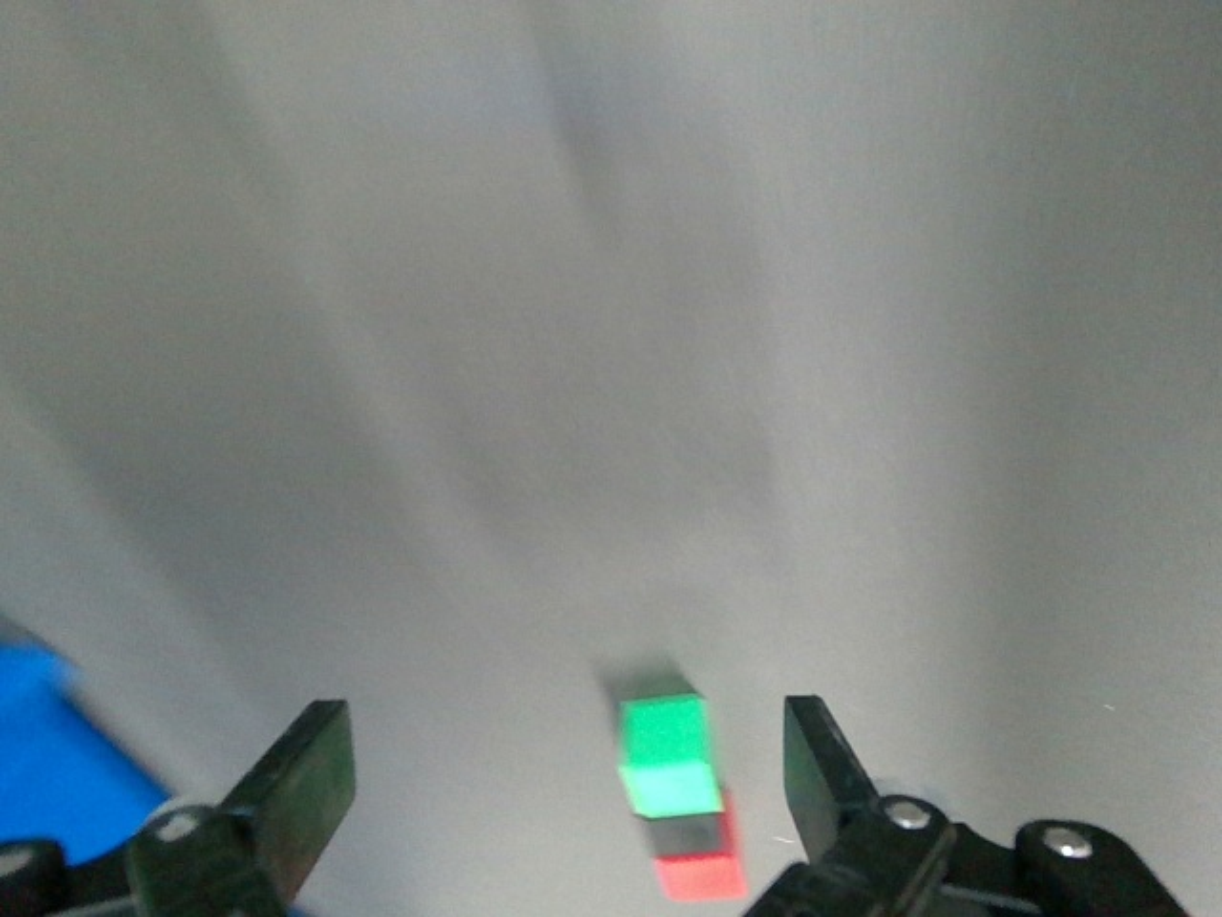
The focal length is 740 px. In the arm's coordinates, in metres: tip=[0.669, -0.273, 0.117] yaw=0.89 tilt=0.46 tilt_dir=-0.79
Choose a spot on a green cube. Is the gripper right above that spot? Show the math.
Green cube: at (669, 772)
Where the gripper would land: (603, 468)
Offset right in the picture ≈ 0.026 m
Offset up in the picture ≈ -0.123 m
Picture right, in the arm's axes = (cos(yaw), sin(yaw)) = (cos(0.89), sin(0.89)) = (0.629, 0.777)
Picture up, in the arm's axes = (-sin(yaw), cos(yaw)) = (-0.777, 0.629)
Move = offset right × picture right + offset up × picture up = 0.026 × (0.629, 0.777) + (-0.123) × (-0.777, 0.629) = (0.112, -0.057) m
Target = tip + move = (0.669, -0.273) + (0.112, -0.057) = (0.781, -0.330) m
Length of the move = √(0.112² + (-0.057)²) = 0.126 m
Lined up (within 0.02 m)? 0.126 ≥ 0.02, so no
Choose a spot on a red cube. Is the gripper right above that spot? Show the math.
Red cube: at (694, 877)
Where the gripper would land: (603, 468)
Offset right in the picture ≈ 0.041 m
Offset up in the picture ≈ -0.235 m
Picture right, in the arm's axes = (cos(yaw), sin(yaw)) = (cos(0.89), sin(0.89)) = (0.629, 0.777)
Picture up, in the arm's axes = (-sin(yaw), cos(yaw)) = (-0.777, 0.629)
Move = offset right × picture right + offset up × picture up = 0.041 × (0.629, 0.777) + (-0.235) × (-0.777, 0.629) = (0.208, -0.116) m
Target = tip + move = (0.669, -0.273) + (0.208, -0.116) = (0.877, -0.389) m
Length of the move = √(0.208² + (-0.116)²) = 0.238 m
Lined up (within 0.02 m)? 0.238 ≥ 0.02, so no
